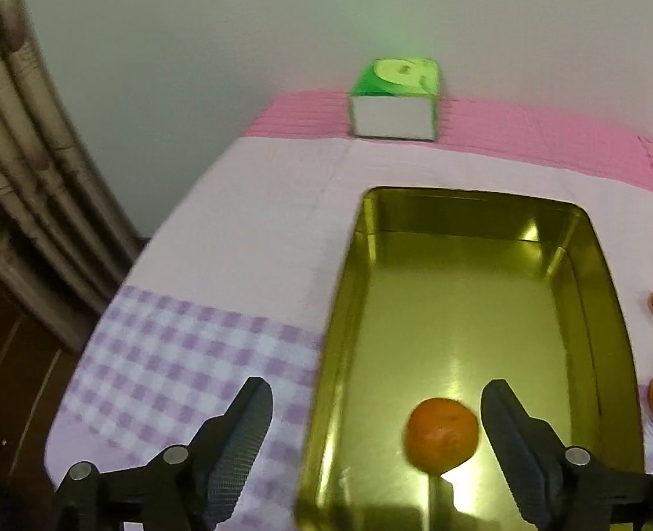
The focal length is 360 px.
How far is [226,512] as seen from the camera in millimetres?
69

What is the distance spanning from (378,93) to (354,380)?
298mm

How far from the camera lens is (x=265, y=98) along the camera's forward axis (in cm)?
55.3

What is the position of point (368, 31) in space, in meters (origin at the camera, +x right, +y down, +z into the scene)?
(0.046, -0.323, 0.412)

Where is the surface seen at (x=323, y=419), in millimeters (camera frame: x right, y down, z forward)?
(-3, 81, 178)

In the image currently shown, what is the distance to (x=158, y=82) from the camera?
577mm

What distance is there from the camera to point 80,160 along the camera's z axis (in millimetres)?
790

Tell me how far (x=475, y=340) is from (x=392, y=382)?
0.063 meters

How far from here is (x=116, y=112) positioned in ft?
2.194

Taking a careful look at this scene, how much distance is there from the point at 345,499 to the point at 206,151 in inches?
27.15

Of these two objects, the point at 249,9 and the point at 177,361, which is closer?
the point at 177,361

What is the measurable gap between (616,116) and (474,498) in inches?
20.22

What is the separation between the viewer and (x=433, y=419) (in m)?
0.163

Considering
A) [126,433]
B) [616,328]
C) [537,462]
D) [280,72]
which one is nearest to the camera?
[537,462]

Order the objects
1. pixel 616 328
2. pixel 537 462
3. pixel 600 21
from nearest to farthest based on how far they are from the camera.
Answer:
pixel 537 462 → pixel 616 328 → pixel 600 21

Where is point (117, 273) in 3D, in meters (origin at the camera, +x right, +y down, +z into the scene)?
(-0.665, 0.013, 0.990)

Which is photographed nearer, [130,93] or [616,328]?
[616,328]

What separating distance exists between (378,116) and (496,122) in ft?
0.524

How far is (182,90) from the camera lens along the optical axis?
0.581m

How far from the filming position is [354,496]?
0.557 ft

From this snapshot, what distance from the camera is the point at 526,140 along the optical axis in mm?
362

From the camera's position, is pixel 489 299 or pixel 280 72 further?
pixel 280 72

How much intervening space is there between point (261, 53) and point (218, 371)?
0.479 meters
